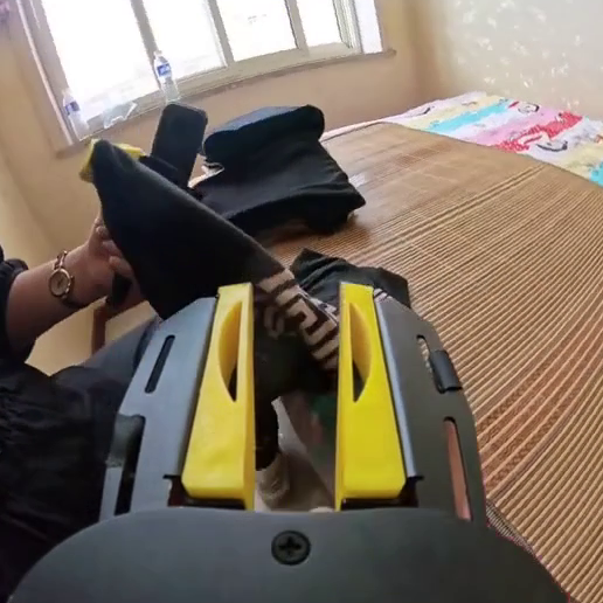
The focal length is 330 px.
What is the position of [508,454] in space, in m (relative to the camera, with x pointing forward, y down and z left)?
(0.363, 0.203, -0.280)

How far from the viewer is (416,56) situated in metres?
2.166

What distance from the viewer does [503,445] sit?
0.374m

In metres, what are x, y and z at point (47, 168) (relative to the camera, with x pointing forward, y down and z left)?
(1.603, -0.854, 1.622)

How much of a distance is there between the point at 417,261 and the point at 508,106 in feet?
6.024

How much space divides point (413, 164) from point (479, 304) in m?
0.741

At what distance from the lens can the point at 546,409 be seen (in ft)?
1.292

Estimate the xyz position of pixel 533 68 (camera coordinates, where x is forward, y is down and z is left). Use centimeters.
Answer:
(150.5, -150.4, -154.8)

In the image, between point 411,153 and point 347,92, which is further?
point 347,92

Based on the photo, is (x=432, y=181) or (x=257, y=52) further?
(x=257, y=52)

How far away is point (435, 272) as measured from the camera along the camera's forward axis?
0.650 meters

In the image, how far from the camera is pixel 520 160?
100.5cm

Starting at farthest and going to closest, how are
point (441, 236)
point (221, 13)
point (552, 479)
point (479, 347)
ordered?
1. point (221, 13)
2. point (441, 236)
3. point (479, 347)
4. point (552, 479)

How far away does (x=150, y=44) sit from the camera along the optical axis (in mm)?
1614

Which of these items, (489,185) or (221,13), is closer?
(489,185)

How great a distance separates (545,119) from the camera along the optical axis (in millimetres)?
1391

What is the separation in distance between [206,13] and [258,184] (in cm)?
189.7

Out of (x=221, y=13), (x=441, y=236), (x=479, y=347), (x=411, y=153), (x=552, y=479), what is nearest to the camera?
(x=552, y=479)

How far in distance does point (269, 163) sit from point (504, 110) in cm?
167.6

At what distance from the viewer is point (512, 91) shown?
5.729ft

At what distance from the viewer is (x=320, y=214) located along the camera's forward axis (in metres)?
0.808

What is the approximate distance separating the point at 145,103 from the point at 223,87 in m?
0.526

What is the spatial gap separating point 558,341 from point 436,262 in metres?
0.299
